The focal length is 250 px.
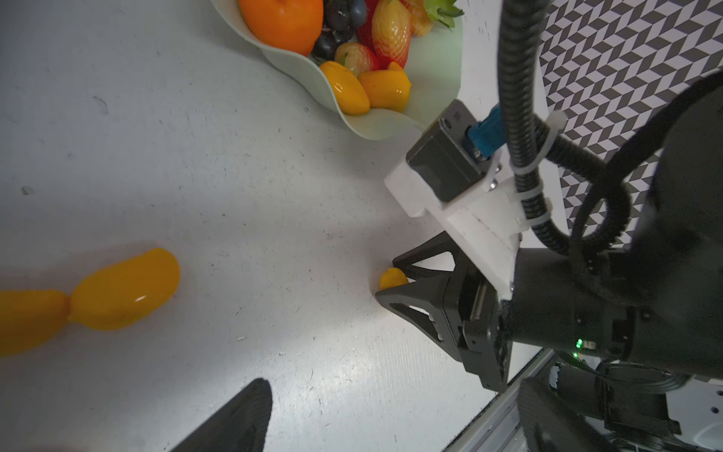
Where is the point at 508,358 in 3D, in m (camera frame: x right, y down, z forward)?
(0.077, 0.067, 0.154)

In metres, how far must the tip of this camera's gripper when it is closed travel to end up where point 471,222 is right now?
0.085

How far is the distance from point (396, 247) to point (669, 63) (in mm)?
688

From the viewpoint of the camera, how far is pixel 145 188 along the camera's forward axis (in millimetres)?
132

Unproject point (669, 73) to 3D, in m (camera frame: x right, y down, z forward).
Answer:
(0.565, -0.309, 0.495)

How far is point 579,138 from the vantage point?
0.618 metres

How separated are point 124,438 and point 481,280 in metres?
0.192

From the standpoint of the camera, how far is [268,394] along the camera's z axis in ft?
0.324

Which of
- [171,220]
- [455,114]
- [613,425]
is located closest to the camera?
[455,114]

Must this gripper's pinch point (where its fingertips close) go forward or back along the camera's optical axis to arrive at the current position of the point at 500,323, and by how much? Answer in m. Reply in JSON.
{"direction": "forward", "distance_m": 0.049}

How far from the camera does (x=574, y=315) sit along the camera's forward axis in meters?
0.127

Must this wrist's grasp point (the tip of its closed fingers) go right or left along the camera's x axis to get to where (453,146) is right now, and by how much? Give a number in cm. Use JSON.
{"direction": "right", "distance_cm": 3.2}

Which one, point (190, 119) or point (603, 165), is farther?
point (190, 119)

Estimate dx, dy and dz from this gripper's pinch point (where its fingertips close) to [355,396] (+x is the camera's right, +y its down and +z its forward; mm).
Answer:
(-20, 64, 102)

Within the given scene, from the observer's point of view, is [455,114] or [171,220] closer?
[455,114]

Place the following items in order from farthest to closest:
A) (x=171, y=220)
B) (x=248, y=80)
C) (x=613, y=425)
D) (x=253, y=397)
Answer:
(x=613, y=425)
(x=248, y=80)
(x=171, y=220)
(x=253, y=397)

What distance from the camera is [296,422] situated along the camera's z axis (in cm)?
16.7

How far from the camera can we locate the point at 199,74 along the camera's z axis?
0.153 m

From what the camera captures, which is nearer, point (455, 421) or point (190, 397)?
point (190, 397)

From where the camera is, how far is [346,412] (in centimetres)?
19.0

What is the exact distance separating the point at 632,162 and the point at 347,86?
155 mm

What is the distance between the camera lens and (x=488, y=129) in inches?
4.27

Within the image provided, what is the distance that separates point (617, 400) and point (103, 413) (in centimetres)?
47.7

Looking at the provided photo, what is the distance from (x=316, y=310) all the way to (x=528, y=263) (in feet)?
0.464

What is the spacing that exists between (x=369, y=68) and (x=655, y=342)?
0.230 meters

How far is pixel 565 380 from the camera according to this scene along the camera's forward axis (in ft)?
1.235

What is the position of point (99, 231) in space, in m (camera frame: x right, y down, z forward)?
(-0.134, -0.004, 0.120)
